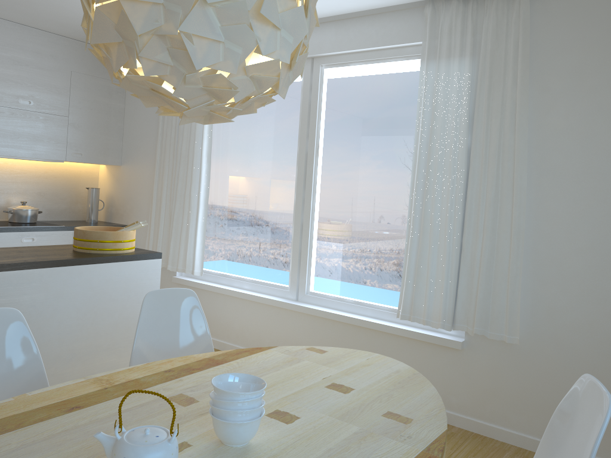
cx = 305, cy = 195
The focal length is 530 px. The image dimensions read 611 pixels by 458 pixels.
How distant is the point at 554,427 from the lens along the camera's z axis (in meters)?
1.76

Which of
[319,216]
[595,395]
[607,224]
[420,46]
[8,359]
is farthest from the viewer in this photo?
[319,216]

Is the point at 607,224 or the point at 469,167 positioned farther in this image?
the point at 469,167

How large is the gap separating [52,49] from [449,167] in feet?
12.2

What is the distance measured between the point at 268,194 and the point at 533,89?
2.18m

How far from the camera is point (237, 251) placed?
459 centimetres

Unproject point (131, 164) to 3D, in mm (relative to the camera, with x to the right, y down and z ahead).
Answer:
(-1768, -313, 5368)

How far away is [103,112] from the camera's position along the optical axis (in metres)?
5.27

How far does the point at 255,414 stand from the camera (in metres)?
1.40

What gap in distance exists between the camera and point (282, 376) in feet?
6.40

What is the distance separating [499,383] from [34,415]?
261 cm

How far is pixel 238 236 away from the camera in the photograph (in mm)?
4591

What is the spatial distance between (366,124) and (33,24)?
306cm

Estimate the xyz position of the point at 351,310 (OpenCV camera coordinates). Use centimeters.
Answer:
(33, 84, 387)

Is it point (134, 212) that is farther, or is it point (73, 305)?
point (134, 212)

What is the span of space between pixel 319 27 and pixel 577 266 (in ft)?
8.05

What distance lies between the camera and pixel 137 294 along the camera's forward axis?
3.33 m

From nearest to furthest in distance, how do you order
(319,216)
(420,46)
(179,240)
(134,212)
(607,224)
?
(607,224), (420,46), (319,216), (179,240), (134,212)

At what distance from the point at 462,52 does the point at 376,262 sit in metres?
1.53

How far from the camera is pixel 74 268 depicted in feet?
9.76

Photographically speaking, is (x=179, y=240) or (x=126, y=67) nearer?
(x=126, y=67)

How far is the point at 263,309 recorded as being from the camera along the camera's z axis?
14.1 feet

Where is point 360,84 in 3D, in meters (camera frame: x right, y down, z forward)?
(0.41, -0.82, 3.91)
